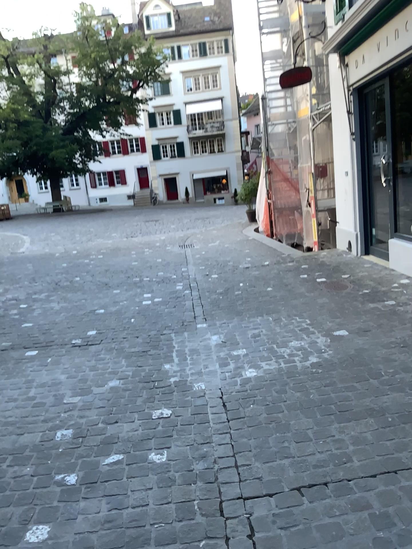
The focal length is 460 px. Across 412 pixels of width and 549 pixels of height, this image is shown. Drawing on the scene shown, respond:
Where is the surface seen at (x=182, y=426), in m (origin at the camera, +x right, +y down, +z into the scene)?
(-0.13, 0.89, 2.56)

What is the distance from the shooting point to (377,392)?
2646mm

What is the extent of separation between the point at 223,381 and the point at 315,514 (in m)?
1.37

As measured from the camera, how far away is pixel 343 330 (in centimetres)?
370

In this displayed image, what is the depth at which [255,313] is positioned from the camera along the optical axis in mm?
4512

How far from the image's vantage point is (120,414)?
276cm

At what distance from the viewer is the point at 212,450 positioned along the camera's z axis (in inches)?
91.3

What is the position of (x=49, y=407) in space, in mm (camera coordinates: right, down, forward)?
(-1003, 896, 2941)

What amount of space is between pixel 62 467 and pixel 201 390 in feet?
3.35

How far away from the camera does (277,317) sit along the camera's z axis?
4293 mm

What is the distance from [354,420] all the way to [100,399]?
158 cm

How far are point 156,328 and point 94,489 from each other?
2323mm

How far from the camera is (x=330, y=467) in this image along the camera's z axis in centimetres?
206

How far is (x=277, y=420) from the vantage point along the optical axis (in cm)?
252

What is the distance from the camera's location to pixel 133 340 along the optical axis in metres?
4.06

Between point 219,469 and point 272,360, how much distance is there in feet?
4.23

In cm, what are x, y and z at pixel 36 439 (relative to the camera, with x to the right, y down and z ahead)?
(-95, 96, 256)
